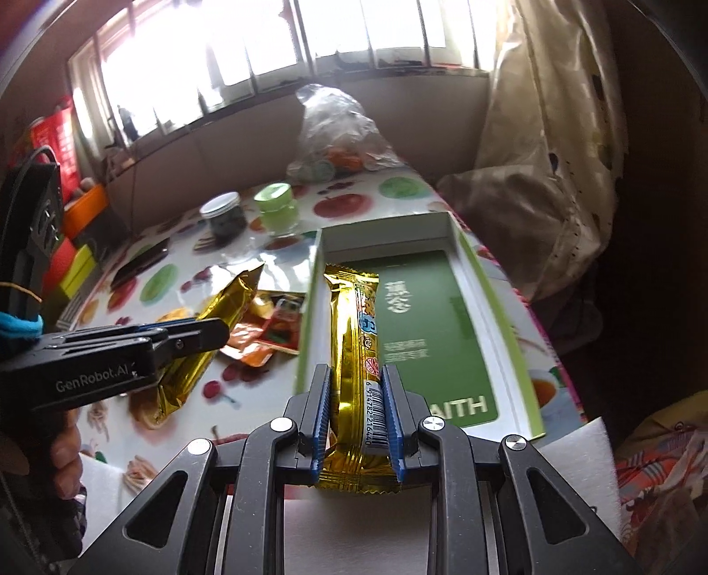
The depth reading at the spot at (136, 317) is 12in.
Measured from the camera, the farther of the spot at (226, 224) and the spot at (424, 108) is the spot at (424, 108).
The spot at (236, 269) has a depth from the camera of 13in.
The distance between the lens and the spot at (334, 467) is 4in.
